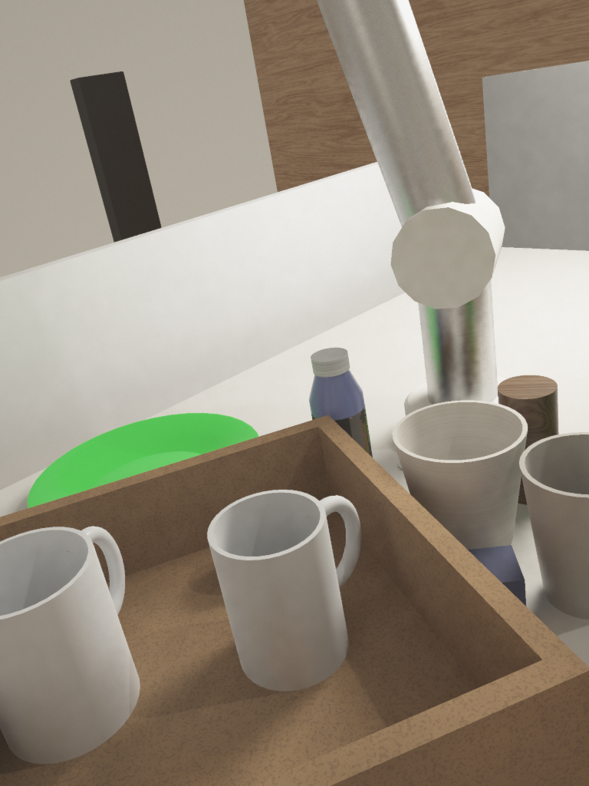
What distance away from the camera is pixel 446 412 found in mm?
519

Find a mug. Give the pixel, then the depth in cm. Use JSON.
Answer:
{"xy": [284, 586], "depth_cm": 37.8}

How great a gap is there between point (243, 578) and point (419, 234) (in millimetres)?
307

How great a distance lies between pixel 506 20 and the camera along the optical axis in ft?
11.31

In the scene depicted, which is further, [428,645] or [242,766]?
[428,645]

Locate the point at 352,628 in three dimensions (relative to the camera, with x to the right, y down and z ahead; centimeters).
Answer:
(3.6, 14.7, 44.4)

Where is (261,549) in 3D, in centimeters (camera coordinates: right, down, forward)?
(-2.0, 9.8, 44.4)

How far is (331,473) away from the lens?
1.805 feet

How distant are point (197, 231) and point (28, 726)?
2.157 feet

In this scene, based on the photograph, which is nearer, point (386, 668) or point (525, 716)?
point (525, 716)

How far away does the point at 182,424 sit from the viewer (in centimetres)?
73.4

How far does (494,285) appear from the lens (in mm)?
1037

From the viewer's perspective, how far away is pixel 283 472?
0.55 meters

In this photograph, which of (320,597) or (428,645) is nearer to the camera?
(320,597)

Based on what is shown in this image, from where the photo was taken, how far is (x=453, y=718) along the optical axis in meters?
0.29

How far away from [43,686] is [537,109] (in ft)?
3.46

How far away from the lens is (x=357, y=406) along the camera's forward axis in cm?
56.6

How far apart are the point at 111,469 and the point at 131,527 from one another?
0.19 meters
